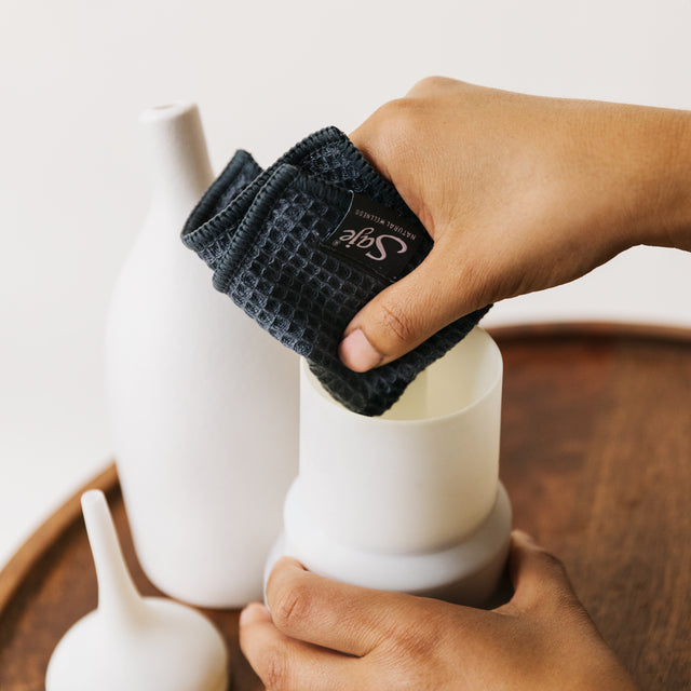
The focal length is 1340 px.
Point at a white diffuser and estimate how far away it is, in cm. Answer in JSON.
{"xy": [197, 397], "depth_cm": 61.9}
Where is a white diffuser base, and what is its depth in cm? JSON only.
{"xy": [403, 569], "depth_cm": 57.3}
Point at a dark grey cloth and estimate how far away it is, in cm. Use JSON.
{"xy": [301, 263], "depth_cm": 54.0}
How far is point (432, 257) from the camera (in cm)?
54.3
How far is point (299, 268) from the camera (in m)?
0.540
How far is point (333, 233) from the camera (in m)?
0.542
